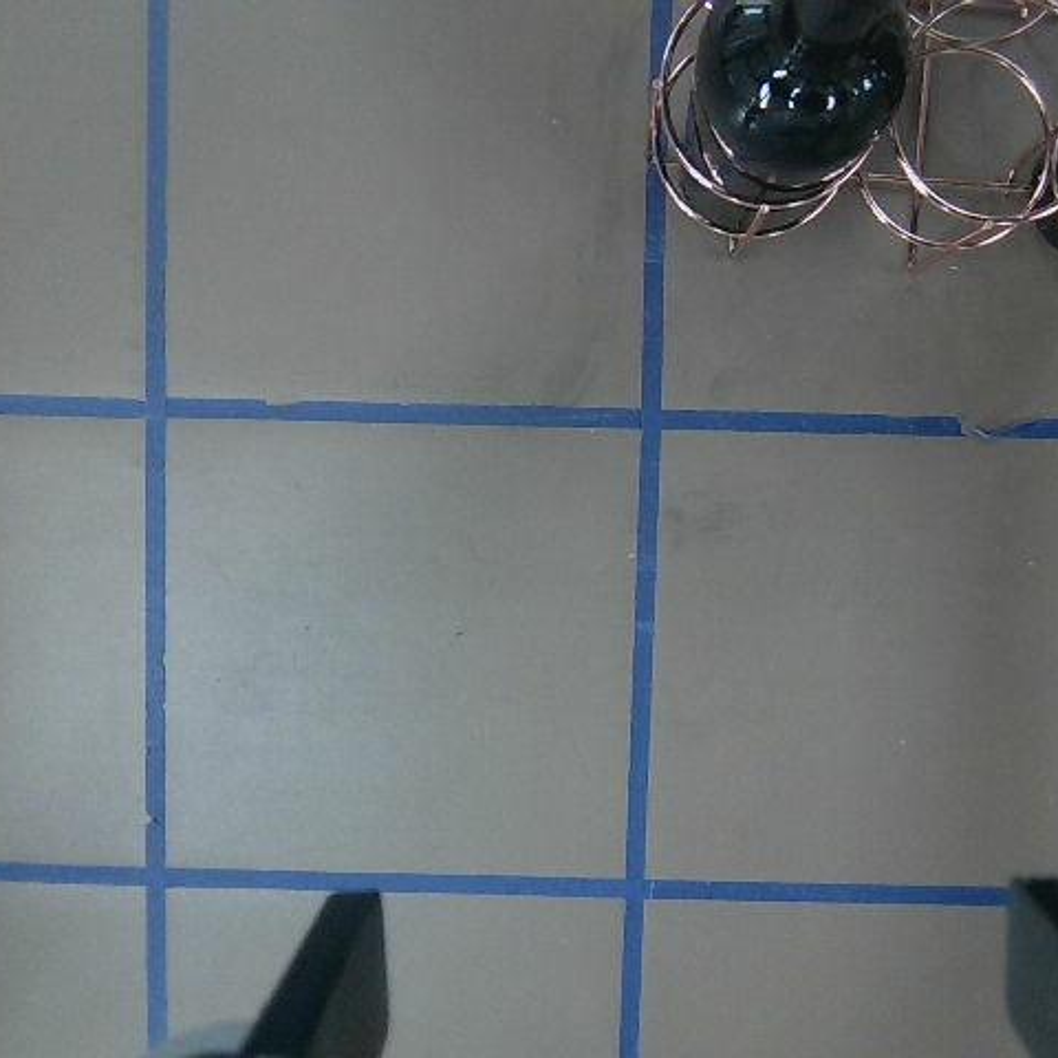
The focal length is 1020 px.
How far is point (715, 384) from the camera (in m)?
0.501
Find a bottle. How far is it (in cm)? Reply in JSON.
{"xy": [796, 78], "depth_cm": 31.5}
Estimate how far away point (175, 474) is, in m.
0.504
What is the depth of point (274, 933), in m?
0.523
